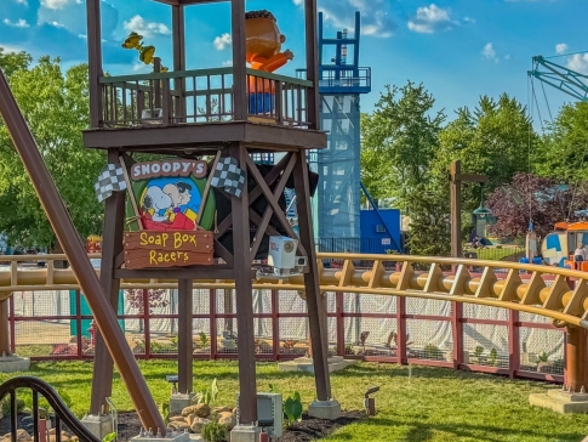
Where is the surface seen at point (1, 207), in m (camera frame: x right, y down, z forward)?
(-12.61, -0.60, 46.73)

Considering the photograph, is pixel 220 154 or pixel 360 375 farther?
pixel 360 375

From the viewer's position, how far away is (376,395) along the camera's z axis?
17.7 meters

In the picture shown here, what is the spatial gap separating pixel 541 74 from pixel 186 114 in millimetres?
36671

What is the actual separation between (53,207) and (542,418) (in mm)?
8745

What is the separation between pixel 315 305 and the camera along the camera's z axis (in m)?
16.5

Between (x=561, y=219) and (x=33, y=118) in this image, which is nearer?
(x=33, y=118)

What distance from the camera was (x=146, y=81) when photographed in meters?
16.1

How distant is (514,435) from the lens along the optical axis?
47.6ft

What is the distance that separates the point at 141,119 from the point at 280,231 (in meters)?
2.67

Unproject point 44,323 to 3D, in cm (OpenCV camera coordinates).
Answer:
(-628, 258, 2715)

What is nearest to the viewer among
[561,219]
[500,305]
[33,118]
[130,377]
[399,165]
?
[130,377]

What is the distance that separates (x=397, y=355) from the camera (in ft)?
70.5

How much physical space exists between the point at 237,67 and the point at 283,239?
103 inches

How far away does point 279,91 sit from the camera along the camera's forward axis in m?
15.3

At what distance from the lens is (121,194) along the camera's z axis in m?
15.7

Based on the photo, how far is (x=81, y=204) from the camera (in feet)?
149

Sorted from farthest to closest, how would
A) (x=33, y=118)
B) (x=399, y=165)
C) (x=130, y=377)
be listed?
(x=399, y=165) → (x=33, y=118) → (x=130, y=377)

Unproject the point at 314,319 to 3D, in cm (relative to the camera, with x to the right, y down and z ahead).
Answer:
(32, 151, 1652)

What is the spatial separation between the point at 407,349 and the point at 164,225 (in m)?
8.03

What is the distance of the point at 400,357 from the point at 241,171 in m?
7.80

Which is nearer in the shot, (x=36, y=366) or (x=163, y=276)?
(x=163, y=276)

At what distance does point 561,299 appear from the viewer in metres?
16.7
